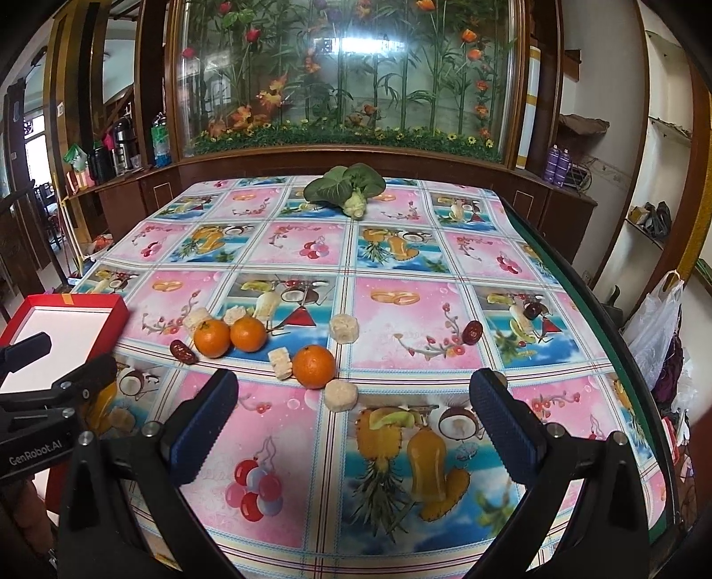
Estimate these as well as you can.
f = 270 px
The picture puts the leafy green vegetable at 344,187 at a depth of 16.9 inches.
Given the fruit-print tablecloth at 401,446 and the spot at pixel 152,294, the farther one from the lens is the spot at pixel 152,294.
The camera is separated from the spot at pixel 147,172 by 41.7 inches.
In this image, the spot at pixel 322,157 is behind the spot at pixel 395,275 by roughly 32.4 inches.
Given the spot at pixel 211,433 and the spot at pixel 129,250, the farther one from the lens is the spot at pixel 129,250.
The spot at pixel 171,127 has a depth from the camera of 39.3 inches.
